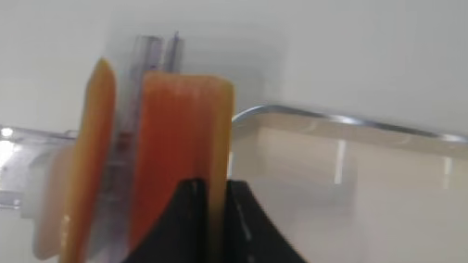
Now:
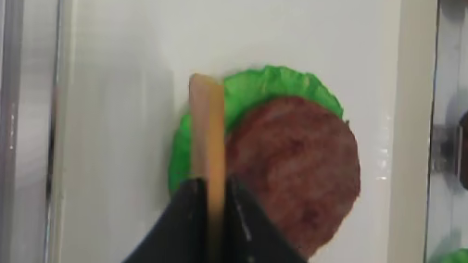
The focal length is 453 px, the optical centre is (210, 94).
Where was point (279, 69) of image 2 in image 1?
out of view
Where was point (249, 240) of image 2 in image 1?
on the gripper
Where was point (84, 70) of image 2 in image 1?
out of view
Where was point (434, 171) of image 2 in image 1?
out of view
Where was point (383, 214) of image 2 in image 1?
out of view
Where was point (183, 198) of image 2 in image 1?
on the gripper
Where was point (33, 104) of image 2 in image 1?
out of view
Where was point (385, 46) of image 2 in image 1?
out of view
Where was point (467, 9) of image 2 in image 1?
out of view
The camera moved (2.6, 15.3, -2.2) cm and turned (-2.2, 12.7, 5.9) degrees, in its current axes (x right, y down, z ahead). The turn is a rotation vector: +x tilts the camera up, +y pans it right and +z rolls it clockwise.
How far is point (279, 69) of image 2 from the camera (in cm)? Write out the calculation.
In image 1: out of view, so can't triangulate
Depth by eye: about 25.9 cm
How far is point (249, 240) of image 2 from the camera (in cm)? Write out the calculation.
In image 1: it moves with the camera, so can't triangulate
Depth by eye: about 8.6 cm
